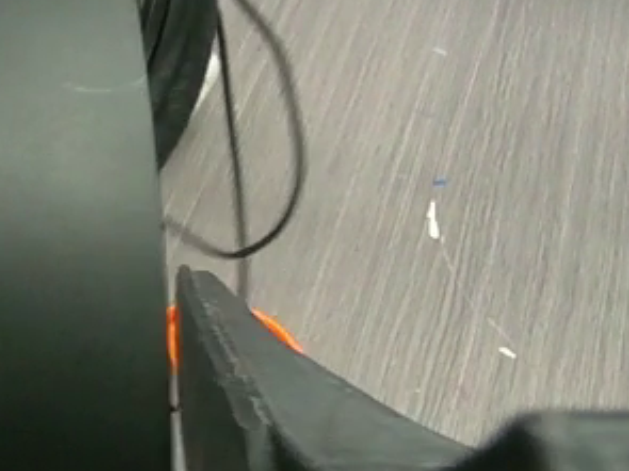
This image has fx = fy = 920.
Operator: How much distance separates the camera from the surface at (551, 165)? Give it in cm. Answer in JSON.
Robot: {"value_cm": 60.5}
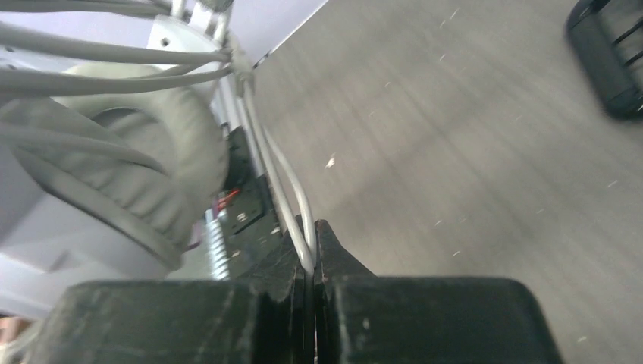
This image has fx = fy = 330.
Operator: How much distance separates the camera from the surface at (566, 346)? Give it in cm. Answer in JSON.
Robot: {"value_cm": 23.5}
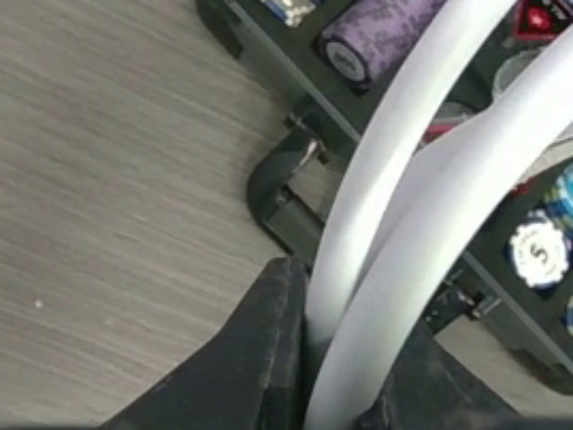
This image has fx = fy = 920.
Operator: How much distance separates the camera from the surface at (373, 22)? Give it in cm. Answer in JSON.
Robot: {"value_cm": 49.0}
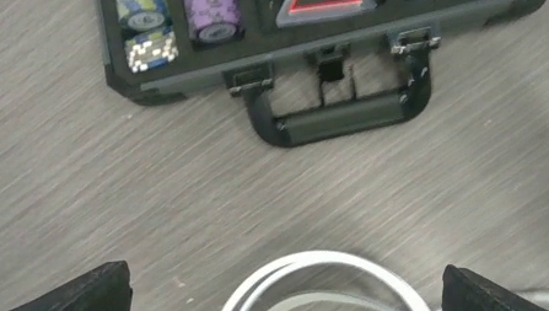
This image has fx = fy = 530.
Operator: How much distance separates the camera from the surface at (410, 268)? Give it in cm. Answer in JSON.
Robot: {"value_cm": 39.9}
